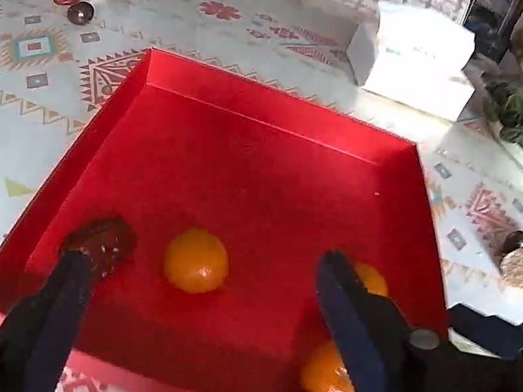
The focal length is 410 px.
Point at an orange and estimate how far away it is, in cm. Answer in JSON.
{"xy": [196, 261], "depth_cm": 19.6}
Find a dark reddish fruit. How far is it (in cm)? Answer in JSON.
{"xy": [105, 239], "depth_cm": 19.5}
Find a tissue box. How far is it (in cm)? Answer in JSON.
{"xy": [411, 57], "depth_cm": 39.4}
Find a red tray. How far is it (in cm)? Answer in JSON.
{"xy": [275, 114], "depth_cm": 32.3}
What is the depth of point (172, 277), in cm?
19.8
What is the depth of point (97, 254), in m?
0.189
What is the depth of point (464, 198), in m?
0.331
